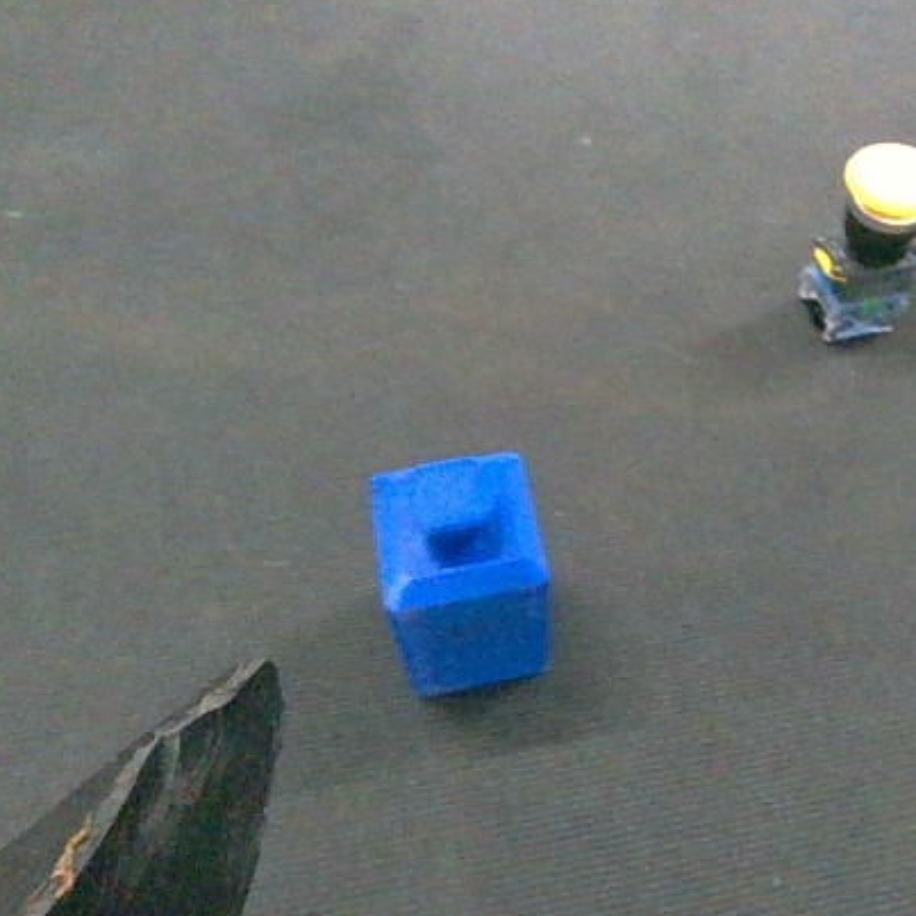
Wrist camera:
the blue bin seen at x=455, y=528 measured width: 4 centimeters
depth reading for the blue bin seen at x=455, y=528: 24 centimeters
